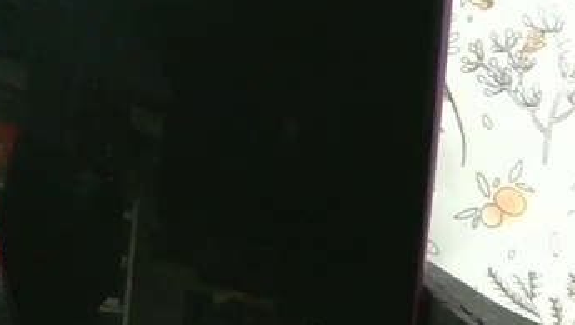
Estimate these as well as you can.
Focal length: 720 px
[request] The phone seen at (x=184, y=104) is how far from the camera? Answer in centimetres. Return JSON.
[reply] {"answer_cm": 9.9}
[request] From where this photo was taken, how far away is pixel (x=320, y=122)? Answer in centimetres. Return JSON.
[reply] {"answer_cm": 10.0}
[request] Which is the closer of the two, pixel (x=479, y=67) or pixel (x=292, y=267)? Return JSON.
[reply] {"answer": "pixel (x=292, y=267)"}
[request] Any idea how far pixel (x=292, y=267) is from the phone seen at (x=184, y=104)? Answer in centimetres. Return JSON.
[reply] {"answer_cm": 3.2}
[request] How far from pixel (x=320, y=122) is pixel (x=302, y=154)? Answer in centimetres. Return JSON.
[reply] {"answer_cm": 0.6}
